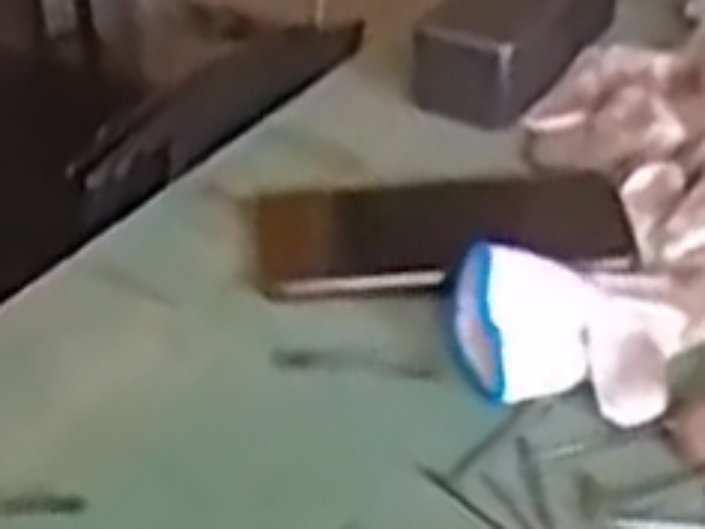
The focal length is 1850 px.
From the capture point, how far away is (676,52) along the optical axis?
0.961m

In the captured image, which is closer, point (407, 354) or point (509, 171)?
point (407, 354)

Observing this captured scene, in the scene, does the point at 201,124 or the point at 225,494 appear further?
the point at 201,124

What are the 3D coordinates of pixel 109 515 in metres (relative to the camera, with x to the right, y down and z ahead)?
(-0.093, 0.096, 0.702)

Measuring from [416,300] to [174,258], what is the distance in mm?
112

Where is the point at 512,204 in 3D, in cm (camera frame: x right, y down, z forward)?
(7.3, -2.7, 86.7)

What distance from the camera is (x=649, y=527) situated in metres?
0.697

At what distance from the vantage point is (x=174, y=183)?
880mm

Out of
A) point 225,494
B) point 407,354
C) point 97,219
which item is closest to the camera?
point 225,494

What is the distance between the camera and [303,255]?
83.8 cm

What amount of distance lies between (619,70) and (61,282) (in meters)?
0.310

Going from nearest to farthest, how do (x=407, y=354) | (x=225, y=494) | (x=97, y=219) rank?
(x=225, y=494), (x=407, y=354), (x=97, y=219)

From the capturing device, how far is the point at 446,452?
732 mm

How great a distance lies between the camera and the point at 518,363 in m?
0.760

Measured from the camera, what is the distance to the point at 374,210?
86.6cm

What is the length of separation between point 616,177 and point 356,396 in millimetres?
199

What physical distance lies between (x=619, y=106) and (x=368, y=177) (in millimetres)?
132

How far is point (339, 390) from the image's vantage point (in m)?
0.766

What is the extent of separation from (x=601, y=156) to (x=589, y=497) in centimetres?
24.2

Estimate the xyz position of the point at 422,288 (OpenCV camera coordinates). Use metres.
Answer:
(0.030, 0.011, 0.816)

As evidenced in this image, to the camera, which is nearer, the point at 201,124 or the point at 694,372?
the point at 694,372

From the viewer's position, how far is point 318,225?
856mm

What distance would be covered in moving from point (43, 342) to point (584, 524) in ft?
0.796
